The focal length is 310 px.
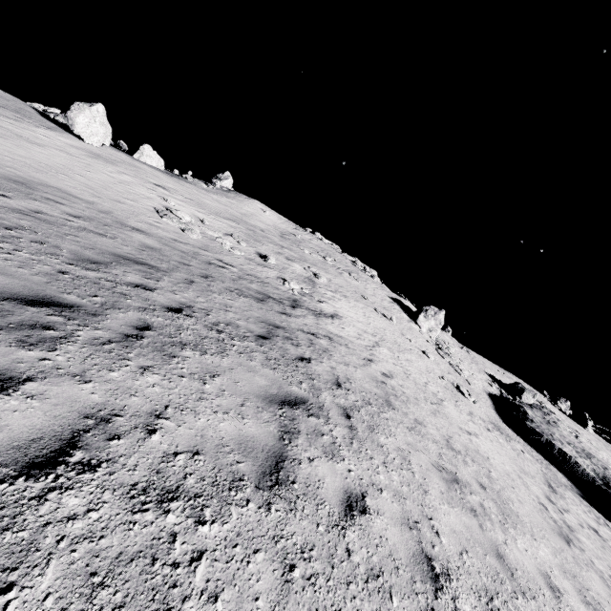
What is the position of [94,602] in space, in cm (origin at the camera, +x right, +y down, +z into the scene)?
(-127, 179, 184)

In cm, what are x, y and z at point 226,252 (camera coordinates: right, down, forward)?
(-427, -287, 1655)

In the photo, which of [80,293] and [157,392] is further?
[80,293]

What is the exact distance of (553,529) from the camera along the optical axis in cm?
772

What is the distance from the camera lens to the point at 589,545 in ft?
28.7

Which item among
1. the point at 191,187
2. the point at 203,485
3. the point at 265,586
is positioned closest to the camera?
the point at 265,586

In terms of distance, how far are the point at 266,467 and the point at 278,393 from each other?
5.98 ft

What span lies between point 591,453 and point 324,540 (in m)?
31.2

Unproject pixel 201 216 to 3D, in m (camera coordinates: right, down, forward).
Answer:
(-6.81, -5.87, 20.08)

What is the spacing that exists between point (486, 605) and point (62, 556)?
4.47 m

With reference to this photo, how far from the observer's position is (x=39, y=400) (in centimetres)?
287

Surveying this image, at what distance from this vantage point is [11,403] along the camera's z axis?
8.91 ft

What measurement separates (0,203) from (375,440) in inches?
392

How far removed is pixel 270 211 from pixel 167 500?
45457 millimetres

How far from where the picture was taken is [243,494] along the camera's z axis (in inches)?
123

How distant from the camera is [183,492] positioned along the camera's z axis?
9.16ft

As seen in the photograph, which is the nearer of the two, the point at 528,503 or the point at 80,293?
the point at 80,293

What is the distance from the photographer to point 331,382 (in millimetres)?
7379

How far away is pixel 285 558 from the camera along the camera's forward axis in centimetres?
275

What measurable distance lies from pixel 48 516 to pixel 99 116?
24.3m

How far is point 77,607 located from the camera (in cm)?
179

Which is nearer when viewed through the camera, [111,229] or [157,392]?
[157,392]

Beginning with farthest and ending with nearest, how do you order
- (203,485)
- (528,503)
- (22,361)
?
(528,503)
(22,361)
(203,485)
